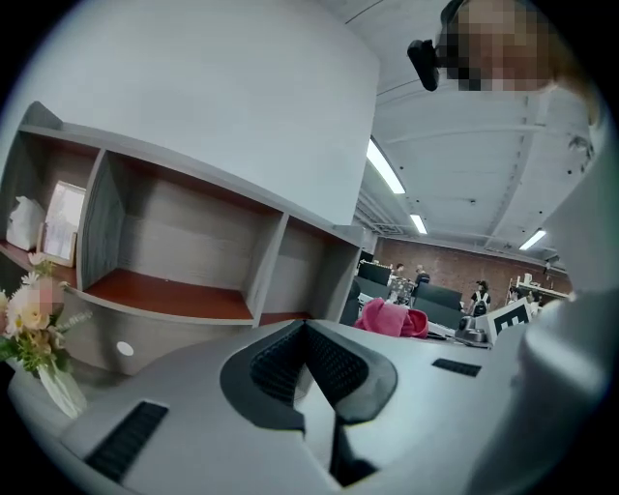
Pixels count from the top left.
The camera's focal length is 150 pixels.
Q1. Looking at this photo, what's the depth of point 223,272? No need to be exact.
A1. Around 32 cm

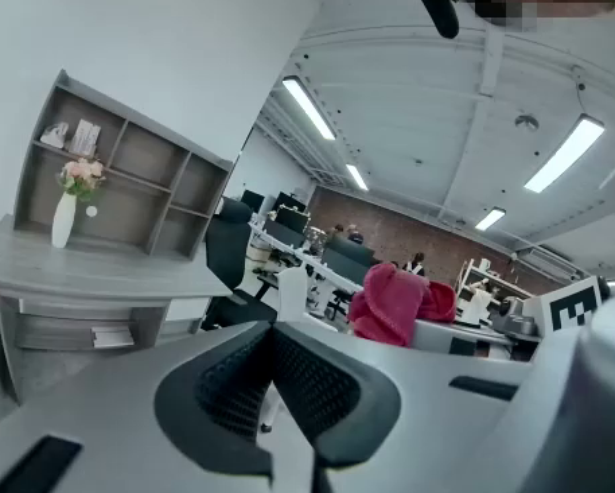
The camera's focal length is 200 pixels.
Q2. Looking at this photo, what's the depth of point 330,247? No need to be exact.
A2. Around 282 cm

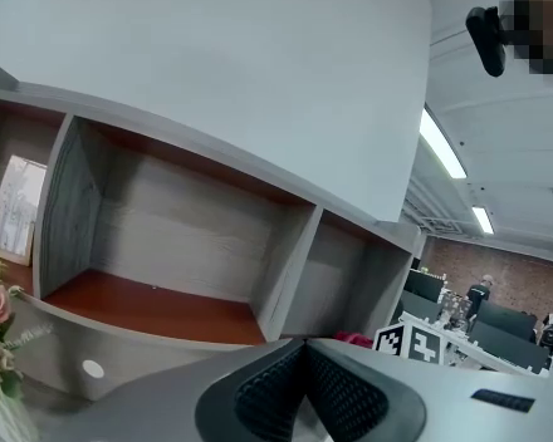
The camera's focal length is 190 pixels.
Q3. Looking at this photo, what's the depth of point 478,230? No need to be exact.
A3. Around 284 cm

